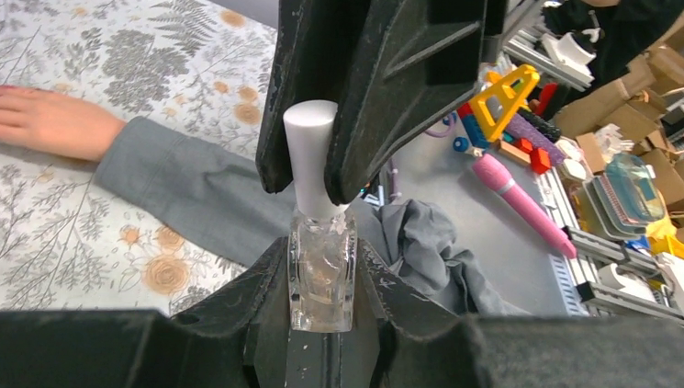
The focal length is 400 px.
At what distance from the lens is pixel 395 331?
62mm

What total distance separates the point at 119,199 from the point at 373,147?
14.66 inches

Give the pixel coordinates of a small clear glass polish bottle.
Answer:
(322, 271)

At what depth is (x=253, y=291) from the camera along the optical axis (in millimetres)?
91

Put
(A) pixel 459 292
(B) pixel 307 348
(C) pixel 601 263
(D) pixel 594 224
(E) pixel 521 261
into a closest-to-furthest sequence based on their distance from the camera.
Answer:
(B) pixel 307 348 < (A) pixel 459 292 < (E) pixel 521 261 < (C) pixel 601 263 < (D) pixel 594 224

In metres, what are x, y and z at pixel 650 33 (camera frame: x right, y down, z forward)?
(0.991, -0.515, 1.298)

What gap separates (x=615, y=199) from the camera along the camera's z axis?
220.1 centimetres

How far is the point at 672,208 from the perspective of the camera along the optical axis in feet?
9.41

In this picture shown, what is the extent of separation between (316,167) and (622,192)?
2.62 meters

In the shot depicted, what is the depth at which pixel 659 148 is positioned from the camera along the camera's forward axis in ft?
9.88

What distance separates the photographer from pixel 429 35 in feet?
0.41

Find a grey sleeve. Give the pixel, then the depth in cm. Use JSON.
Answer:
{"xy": [185, 188], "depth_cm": 41.0}

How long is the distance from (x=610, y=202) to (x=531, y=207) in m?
1.88

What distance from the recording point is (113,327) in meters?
0.03

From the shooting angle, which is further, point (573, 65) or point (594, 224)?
point (594, 224)

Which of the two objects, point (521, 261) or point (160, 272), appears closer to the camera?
point (160, 272)

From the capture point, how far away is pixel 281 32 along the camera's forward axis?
11.1cm

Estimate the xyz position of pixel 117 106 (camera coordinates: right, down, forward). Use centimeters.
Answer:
(-26.8, -10.5, 45.9)

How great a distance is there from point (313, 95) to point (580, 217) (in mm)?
2630
